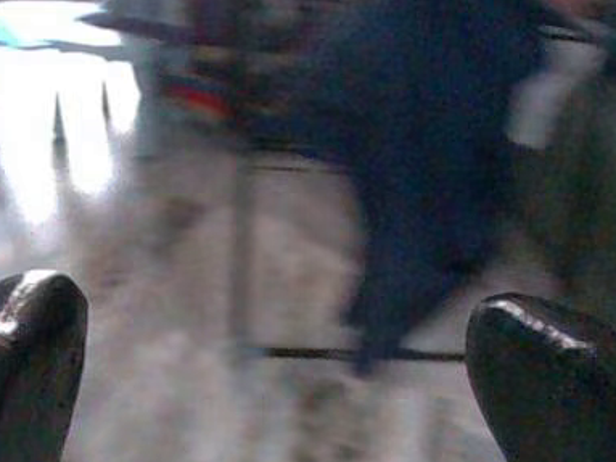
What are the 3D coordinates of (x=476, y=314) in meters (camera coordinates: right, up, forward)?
(0.026, -0.013, 0.103)

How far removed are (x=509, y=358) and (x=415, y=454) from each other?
36.12 inches

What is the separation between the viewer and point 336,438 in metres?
0.95

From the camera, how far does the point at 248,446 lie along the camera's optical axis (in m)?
0.91

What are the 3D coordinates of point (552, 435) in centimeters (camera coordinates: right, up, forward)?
(2.9, -2.5, 8.0)

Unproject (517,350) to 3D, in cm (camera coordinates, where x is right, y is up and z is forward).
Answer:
(2.8, -1.6, 8.9)

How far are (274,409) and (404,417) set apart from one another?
20.0cm

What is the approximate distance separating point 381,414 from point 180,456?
1.032 ft

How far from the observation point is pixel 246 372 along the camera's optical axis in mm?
1031

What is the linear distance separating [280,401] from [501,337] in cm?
93.5

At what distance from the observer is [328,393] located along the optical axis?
3.346 feet

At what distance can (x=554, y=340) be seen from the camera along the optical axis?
0.270ft

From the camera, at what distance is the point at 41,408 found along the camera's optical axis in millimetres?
75

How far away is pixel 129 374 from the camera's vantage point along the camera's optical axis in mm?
993

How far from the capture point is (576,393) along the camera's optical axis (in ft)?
0.25

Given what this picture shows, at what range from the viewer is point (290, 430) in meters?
0.95

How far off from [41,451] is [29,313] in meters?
0.02
